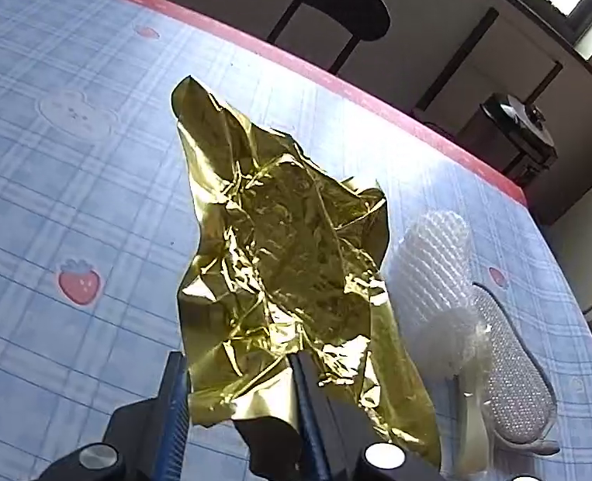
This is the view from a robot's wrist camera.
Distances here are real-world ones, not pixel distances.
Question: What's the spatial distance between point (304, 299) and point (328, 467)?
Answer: I get 6.5cm.

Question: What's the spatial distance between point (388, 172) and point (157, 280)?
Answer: I get 29.7cm.

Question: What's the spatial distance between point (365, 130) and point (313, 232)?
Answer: I get 40.3cm.

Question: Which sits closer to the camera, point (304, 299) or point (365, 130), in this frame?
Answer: Closer: point (304, 299)

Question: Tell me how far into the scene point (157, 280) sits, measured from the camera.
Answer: I'd estimate 27.6cm.

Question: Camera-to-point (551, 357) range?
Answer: Estimated at 44.1cm.

